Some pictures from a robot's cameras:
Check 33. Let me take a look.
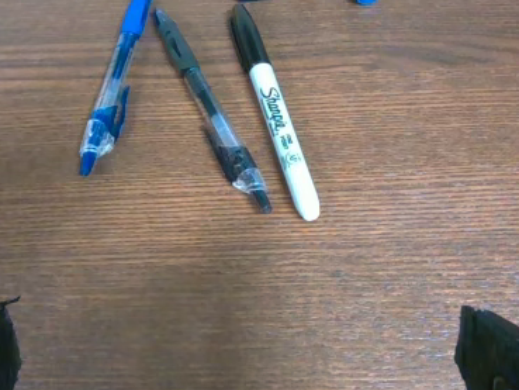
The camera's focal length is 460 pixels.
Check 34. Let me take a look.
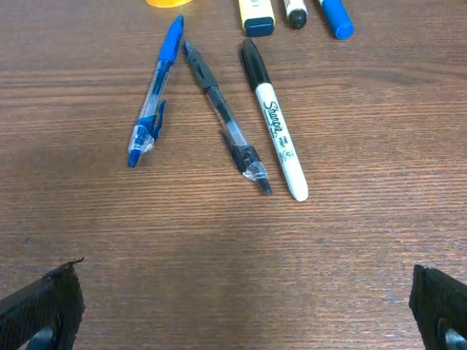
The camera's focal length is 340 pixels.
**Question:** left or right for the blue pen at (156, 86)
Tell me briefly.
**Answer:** From what I can see, left.

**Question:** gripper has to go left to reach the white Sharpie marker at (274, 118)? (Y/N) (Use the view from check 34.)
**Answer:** N

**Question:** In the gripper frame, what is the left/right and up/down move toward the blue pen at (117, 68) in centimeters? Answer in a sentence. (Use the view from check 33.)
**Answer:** Translate 6.8 centimeters left and 1.7 centimeters up.

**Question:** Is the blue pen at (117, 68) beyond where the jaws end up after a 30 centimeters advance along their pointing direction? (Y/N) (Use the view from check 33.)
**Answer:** N

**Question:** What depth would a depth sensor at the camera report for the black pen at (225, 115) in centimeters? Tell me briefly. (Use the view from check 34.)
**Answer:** About 23.1 centimeters from the camera.

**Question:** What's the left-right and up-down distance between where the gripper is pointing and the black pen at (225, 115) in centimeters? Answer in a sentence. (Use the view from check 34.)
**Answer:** Shift it 1.8 centimeters left and 0.2 centimeters up.

